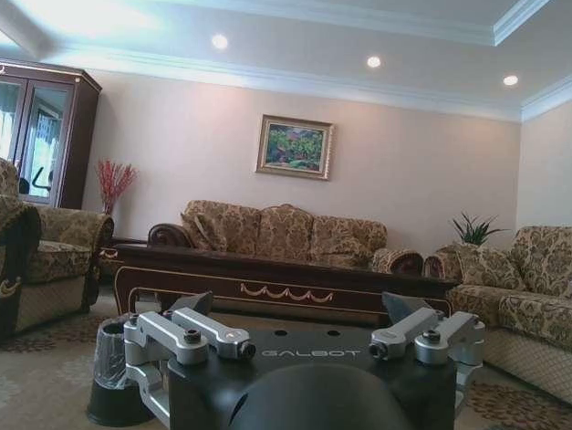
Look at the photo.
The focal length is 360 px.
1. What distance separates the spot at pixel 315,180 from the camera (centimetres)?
Maybe 388.4 centimetres.
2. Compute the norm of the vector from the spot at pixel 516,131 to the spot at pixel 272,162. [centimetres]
roughly 281.8 centimetres
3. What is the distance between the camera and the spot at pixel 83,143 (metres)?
3.586 metres, roughly.
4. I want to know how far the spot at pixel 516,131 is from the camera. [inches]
The camera is 160.8 inches from the spot at pixel 516,131.
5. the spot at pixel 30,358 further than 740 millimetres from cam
yes
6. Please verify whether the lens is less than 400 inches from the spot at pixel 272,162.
yes
